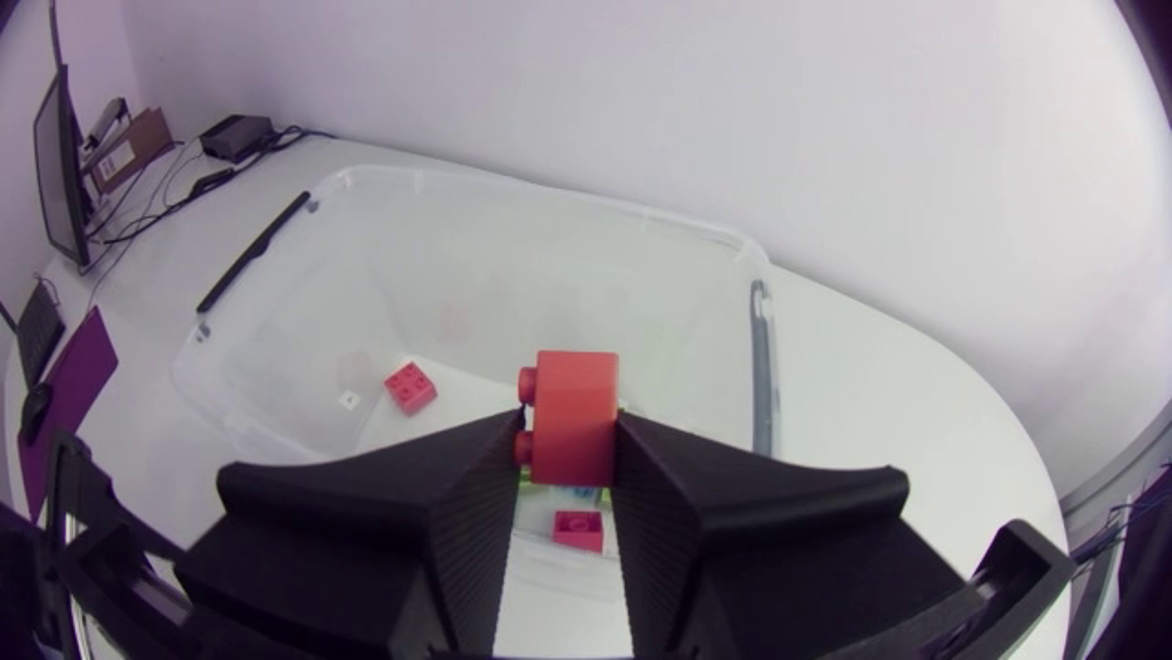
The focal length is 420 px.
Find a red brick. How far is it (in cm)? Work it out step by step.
Position in the image: (572, 413)
Edges: (561, 484), (571, 352)
Size in pixels = √((571 - 561)² + (484 - 352)²) = 132 px
True size ≈ 3.1 cm
Distance from the camera = focal length × true size / size in pixels = 420 × 3.1 / 132 = 9.9 cm
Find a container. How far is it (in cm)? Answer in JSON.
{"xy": [735, 257], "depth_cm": 21.8}
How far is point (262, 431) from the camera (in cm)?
12.8
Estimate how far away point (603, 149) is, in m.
0.489
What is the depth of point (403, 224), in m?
0.266
